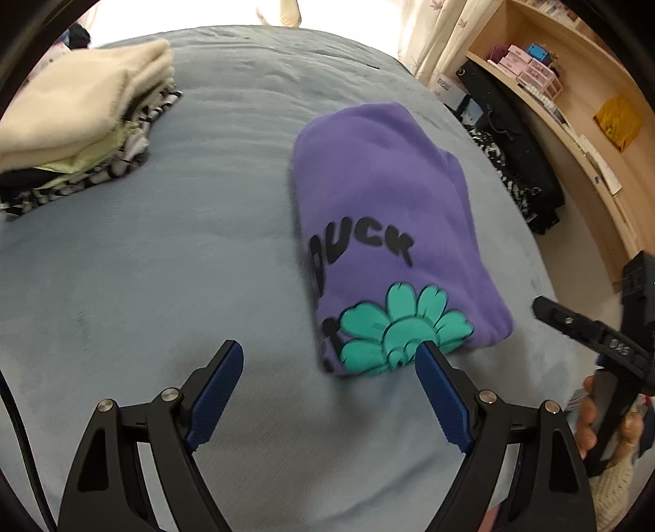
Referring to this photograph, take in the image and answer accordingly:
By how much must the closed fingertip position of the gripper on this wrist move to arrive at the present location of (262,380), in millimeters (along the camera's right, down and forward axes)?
(-45, 36, 29)

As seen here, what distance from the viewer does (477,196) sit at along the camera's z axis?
1.281 ft

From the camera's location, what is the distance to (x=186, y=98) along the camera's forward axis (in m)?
0.279

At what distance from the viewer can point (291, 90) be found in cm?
35.2

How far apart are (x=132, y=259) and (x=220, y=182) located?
115 millimetres

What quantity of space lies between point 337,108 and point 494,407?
0.455m

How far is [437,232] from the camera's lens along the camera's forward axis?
20.4 cm

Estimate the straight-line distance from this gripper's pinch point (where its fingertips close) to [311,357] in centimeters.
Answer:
5.5

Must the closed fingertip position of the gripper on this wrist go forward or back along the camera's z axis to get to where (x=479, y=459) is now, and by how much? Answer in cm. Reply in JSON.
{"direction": "back", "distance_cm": 8.6}

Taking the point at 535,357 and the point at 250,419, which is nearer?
the point at 250,419

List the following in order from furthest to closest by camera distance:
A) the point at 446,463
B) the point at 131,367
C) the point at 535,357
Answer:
the point at 535,357 > the point at 446,463 > the point at 131,367

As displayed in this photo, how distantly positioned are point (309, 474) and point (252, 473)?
39 millimetres

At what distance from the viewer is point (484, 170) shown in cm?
46.5

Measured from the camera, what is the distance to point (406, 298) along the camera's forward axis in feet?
0.581

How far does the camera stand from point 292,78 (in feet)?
1.235

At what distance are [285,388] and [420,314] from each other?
11.0 cm

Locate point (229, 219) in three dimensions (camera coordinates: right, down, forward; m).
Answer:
(-0.086, -0.051, 0.206)

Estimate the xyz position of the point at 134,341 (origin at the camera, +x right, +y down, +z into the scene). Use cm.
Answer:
(-14.0, 4.6, 14.0)

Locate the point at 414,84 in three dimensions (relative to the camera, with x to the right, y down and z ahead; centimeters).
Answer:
(28.7, -63.4, 60.7)

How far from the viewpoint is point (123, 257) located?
15.8 cm

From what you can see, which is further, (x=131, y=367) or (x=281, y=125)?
(x=281, y=125)

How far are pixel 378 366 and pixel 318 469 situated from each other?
87mm

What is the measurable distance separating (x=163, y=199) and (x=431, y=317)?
0.834 ft

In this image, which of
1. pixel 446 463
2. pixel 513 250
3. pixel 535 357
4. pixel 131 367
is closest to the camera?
pixel 131 367

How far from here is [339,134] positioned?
22.8 centimetres

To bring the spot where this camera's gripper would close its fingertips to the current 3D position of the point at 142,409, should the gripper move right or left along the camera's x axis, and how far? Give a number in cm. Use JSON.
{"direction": "left", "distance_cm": 6.3}

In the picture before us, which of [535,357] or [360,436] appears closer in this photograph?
[360,436]
